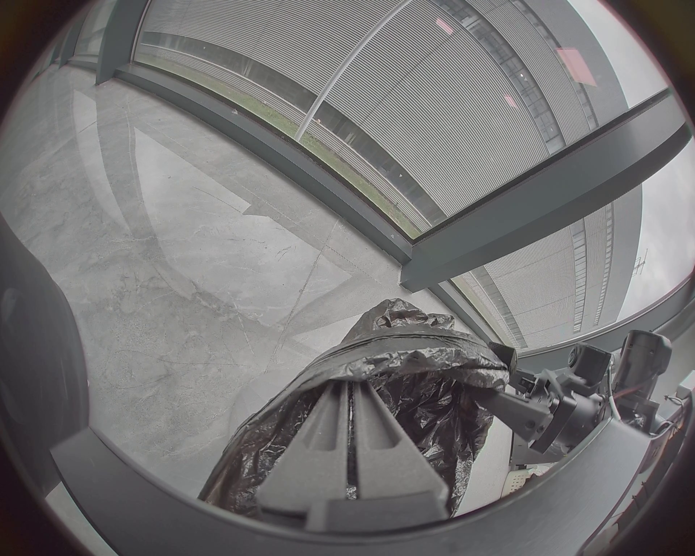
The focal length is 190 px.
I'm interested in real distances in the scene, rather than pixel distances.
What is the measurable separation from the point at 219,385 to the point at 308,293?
0.22 metres

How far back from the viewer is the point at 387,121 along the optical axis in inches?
13.97

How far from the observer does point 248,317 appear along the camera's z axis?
28.3 cm

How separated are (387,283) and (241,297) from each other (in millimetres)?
364

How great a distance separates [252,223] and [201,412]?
0.34 meters

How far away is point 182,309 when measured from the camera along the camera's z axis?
0.729 feet

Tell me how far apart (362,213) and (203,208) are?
1.240ft

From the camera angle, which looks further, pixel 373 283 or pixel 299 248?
pixel 373 283

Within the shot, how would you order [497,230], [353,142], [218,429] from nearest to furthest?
[218,429]
[497,230]
[353,142]

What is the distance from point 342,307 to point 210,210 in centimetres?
33.0

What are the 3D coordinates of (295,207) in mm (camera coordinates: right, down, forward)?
(-123, -170, 416)

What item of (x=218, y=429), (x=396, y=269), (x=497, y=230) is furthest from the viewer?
(x=396, y=269)

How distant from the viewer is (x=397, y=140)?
386mm

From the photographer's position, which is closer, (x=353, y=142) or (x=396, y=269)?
(x=353, y=142)

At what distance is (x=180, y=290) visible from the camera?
0.744ft

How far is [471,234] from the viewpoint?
404mm

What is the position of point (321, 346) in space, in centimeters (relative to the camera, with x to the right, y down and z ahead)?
(-4.9, 12.8, 34.3)

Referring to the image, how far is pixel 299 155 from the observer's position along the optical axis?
0.43 m

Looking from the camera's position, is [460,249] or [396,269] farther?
[396,269]

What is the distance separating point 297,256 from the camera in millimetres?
375

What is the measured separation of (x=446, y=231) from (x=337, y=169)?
354mm

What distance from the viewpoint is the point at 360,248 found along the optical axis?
49.7cm

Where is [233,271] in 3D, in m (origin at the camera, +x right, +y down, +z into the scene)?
(-0.195, -0.013, 0.289)
